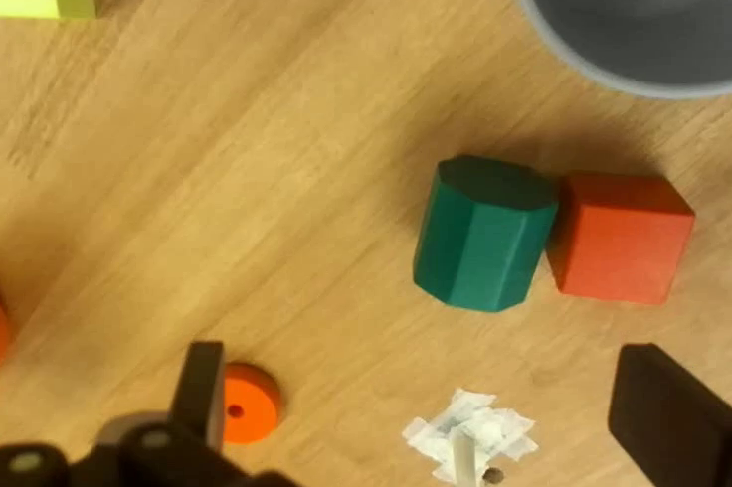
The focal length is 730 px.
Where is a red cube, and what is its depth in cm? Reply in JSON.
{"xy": [622, 251], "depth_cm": 22.1}
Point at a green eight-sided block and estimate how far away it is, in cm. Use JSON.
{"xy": [486, 236], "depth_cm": 21.7}
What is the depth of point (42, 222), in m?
0.284
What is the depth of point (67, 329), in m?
0.309
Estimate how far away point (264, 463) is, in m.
0.331
